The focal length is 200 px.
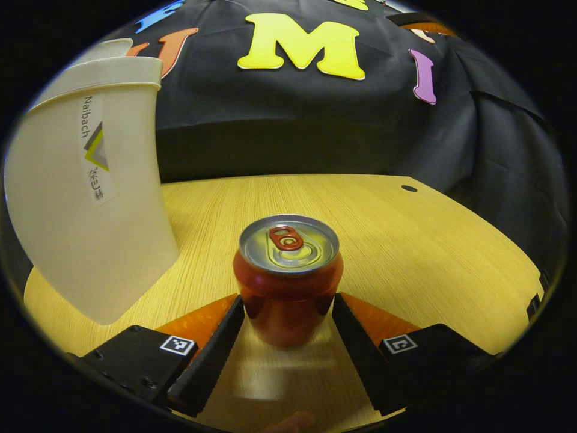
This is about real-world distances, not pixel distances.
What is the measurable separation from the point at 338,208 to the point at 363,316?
0.929 feet

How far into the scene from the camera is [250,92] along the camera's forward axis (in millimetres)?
365

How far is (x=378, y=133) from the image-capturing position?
493 mm

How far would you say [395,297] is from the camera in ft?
0.567

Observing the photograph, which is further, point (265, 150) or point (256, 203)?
point (265, 150)

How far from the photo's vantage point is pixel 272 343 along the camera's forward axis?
0.124 m

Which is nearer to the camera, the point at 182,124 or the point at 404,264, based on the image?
the point at 404,264

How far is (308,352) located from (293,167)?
1.666 ft

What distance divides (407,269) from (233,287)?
0.221 metres

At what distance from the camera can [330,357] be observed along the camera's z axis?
0.116 meters

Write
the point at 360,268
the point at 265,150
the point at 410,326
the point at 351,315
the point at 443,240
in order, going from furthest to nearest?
the point at 265,150 → the point at 443,240 → the point at 360,268 → the point at 351,315 → the point at 410,326

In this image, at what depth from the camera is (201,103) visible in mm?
350

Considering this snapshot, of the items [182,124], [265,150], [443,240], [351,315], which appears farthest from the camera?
[265,150]

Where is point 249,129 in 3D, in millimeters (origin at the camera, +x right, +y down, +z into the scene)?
(-97, -245, 427)

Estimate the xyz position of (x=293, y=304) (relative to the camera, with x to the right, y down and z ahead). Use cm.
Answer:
(0.2, 5.1, 8.9)

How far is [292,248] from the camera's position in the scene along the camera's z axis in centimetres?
9.8

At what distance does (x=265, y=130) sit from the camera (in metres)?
0.439

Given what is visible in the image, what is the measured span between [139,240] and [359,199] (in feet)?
1.363

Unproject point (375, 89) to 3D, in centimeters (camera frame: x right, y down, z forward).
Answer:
(25.5, -43.0, 40.5)

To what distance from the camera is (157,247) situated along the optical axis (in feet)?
0.613

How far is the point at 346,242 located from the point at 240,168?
1.239 ft

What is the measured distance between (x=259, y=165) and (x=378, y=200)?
328 mm
